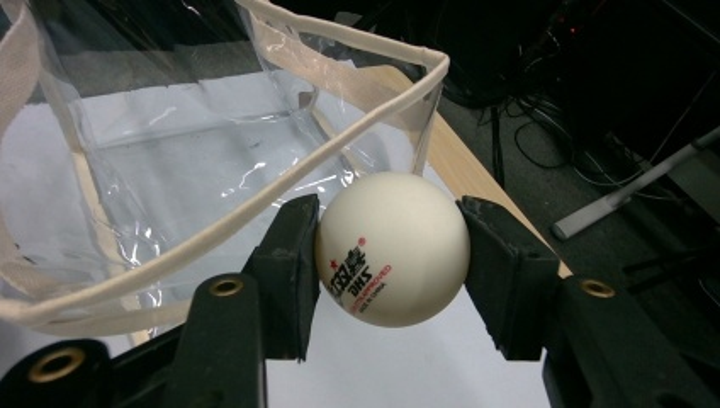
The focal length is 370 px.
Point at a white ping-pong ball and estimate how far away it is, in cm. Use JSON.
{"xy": [393, 237], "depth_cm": 7.5}
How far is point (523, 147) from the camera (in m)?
1.576
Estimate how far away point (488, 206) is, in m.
0.092
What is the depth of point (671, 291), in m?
1.329
